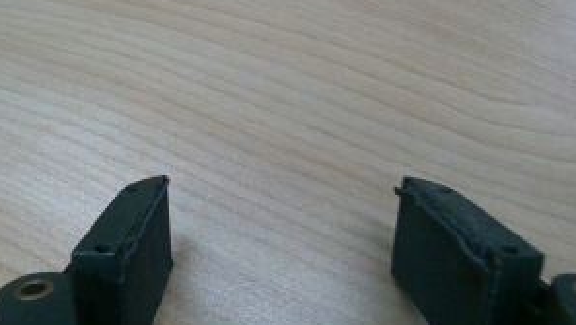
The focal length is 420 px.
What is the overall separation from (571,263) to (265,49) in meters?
0.109

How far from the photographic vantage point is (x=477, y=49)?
0.511 ft

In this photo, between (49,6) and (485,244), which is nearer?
(485,244)

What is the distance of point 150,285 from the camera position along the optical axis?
2.95 inches

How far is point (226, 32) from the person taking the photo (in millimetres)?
152

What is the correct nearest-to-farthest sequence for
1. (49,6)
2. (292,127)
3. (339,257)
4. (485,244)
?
(485,244) < (339,257) < (292,127) < (49,6)

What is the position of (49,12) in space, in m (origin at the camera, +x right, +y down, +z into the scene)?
(-0.089, -0.056, 0.151)

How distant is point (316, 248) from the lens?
0.110m

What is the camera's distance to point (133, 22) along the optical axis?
0.152m

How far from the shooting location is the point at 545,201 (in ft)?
0.406

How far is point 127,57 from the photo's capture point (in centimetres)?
14.2

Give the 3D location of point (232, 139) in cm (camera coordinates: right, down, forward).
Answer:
(-1.7, -0.7, 12.7)

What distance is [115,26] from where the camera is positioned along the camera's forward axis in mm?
150

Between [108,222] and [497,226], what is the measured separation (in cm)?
6.5

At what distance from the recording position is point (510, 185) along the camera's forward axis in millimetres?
126

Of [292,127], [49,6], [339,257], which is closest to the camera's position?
[339,257]

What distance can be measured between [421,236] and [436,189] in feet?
0.034

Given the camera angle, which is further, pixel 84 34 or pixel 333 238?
pixel 84 34

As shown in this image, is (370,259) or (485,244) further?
(370,259)

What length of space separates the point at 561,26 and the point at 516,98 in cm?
4.4

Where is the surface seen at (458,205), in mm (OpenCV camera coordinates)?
(32, 8, 82)

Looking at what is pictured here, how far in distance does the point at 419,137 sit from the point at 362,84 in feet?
0.084

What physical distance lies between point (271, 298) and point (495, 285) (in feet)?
0.171
